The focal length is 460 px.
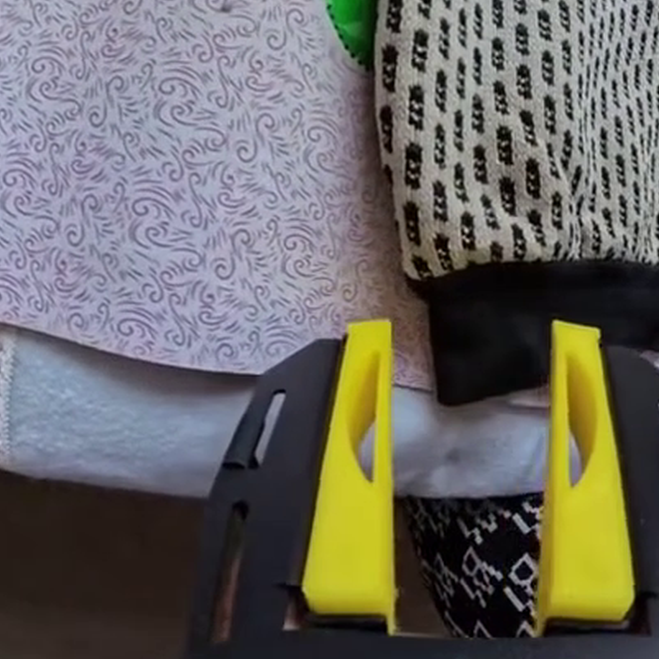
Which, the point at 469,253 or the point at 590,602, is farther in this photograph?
the point at 469,253

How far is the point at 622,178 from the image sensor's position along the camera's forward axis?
0.174 metres

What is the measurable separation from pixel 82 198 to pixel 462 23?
5.56 inches

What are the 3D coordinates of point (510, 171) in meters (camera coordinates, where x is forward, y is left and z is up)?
(0.156, -0.064, 0.059)

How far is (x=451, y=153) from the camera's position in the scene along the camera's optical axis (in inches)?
5.94

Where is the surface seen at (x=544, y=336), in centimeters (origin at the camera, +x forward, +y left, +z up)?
(18.2, -9.1, -0.3)

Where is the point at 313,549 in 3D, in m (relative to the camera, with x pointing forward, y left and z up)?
(0.071, 0.004, -0.035)

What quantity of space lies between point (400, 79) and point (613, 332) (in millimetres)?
156

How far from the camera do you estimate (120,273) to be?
0.145 m

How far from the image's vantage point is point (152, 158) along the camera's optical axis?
0.140 m

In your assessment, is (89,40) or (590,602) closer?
(590,602)

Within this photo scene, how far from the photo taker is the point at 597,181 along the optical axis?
0.553ft

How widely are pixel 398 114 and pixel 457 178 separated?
31mm

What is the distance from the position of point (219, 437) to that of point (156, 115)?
0.371 feet

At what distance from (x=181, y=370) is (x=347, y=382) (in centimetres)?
8.3

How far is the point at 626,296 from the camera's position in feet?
0.624

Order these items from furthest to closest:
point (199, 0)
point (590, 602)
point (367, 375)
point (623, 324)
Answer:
1. point (623, 324)
2. point (199, 0)
3. point (367, 375)
4. point (590, 602)

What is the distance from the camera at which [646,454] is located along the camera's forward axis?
7.0 centimetres

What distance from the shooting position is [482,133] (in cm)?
15.3

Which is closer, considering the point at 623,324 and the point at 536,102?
the point at 536,102

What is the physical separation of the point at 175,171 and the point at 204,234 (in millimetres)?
22

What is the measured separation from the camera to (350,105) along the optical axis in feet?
0.497

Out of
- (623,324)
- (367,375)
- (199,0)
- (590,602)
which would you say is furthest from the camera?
(623,324)
